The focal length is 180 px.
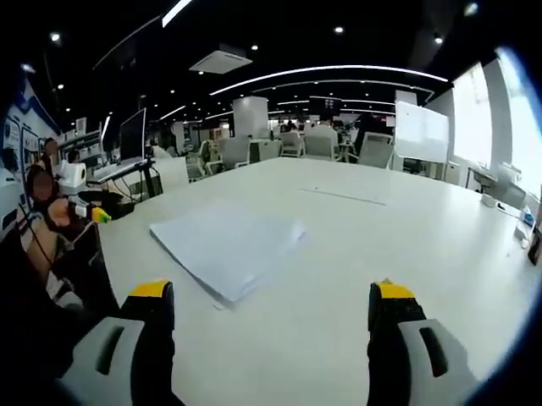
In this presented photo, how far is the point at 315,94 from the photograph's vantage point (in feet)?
16.529

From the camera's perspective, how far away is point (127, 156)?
684 mm

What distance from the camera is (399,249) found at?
0.259 metres

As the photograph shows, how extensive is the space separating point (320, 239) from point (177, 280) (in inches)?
10.15

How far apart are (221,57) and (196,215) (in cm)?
332.1

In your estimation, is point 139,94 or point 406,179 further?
point 139,94

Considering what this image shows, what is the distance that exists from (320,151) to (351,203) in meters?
1.980

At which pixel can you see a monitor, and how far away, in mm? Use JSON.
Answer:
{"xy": [131, 135], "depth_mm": 635}

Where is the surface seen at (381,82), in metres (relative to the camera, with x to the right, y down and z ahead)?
(3.118, -3.476, 3.406)

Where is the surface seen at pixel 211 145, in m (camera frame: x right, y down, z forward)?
(-0.955, -0.956, 2.612)

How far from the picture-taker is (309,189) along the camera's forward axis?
22.55 inches

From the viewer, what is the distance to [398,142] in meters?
1.390

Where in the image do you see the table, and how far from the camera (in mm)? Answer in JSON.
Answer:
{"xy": [406, 245], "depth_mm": 265}

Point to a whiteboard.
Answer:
[421,131]

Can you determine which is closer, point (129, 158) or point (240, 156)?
point (129, 158)

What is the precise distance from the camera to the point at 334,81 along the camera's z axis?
413.1 cm

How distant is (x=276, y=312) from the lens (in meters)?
0.185

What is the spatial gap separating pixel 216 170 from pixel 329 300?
104.10 inches

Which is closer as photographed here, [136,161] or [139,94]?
[136,161]

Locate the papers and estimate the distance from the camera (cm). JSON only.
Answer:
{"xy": [227, 241], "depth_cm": 32.6}

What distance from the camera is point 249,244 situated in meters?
0.318
